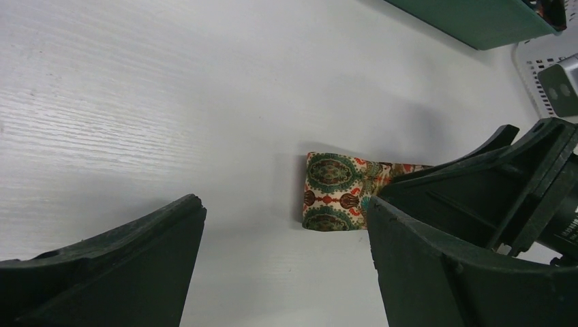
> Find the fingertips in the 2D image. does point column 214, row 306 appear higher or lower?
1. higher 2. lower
2. lower
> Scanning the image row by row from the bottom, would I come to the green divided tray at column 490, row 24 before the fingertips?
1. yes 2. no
2. no
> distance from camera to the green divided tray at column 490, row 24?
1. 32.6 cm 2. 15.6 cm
1. 32.6 cm
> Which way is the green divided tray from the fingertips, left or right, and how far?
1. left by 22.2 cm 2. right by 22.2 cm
2. right by 22.2 cm
